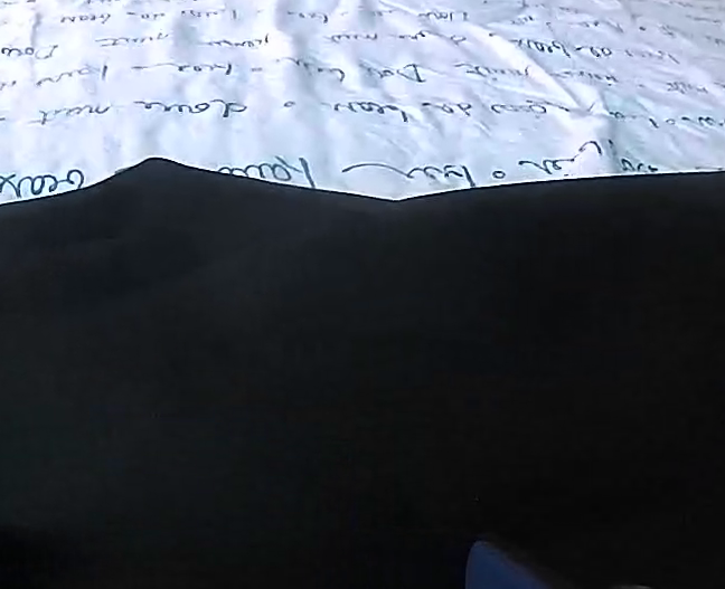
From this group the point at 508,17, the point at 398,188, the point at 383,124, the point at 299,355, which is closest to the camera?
the point at 299,355

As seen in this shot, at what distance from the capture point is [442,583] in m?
0.15

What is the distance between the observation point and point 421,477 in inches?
6.30

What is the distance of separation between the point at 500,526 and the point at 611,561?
0.96 inches

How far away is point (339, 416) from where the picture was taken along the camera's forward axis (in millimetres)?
166

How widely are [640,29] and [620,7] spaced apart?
0.249 feet

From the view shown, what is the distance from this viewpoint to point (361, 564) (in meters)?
0.15

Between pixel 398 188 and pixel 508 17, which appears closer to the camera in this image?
pixel 398 188

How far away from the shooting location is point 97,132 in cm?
31.6

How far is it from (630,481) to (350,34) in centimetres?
37.2

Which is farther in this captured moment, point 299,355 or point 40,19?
point 40,19

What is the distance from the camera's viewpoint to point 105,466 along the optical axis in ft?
0.50

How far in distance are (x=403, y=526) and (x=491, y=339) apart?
0.05m

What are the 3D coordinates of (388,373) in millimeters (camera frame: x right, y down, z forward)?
(6, 16, 174)

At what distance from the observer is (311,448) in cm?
16.1

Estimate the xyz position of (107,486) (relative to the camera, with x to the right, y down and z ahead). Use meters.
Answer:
(-0.048, 0.036, 0.149)

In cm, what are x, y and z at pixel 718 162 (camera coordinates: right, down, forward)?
(16.6, -6.2, 35.9)

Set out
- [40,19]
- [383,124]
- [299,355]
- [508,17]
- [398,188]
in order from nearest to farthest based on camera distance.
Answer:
1. [299,355]
2. [398,188]
3. [383,124]
4. [40,19]
5. [508,17]

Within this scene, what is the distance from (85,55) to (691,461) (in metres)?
0.37

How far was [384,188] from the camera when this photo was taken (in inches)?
11.45

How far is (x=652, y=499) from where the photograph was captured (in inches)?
6.50

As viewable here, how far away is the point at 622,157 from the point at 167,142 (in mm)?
190
